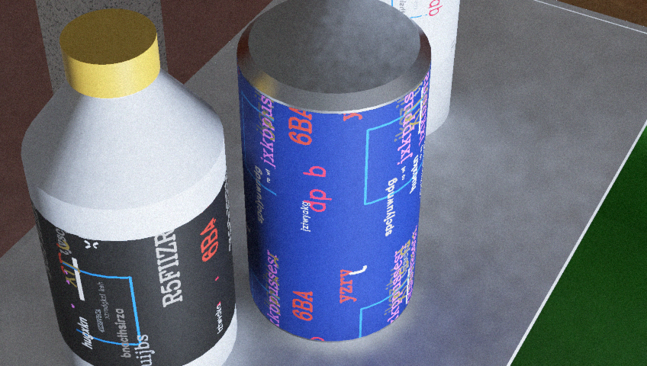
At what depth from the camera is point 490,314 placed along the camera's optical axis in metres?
0.474

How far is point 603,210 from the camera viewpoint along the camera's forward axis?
2.248 ft

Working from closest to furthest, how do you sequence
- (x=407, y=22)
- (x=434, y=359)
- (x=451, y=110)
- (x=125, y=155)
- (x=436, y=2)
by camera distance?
(x=125, y=155), (x=407, y=22), (x=434, y=359), (x=436, y=2), (x=451, y=110)

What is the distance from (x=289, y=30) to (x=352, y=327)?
118mm

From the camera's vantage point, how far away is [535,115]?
1.858ft

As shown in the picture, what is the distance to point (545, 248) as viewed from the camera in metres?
0.501

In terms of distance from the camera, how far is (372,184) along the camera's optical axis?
1.332 feet

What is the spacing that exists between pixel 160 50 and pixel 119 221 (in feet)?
5.941

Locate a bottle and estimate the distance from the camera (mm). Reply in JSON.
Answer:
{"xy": [131, 203], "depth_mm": 377}

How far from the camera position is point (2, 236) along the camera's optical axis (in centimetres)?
213.4

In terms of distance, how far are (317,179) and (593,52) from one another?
0.253 m

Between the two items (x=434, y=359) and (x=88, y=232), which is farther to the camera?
(x=434, y=359)

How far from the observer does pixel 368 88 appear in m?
0.384

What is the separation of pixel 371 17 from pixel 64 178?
0.387 feet

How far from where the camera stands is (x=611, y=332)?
624 mm

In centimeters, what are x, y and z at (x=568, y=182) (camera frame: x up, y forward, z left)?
(0.0, 53.2, -10.9)

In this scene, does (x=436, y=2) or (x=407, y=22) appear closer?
(x=407, y=22)

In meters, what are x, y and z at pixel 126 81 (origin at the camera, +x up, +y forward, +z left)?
(0.031, 0.368, 0.061)
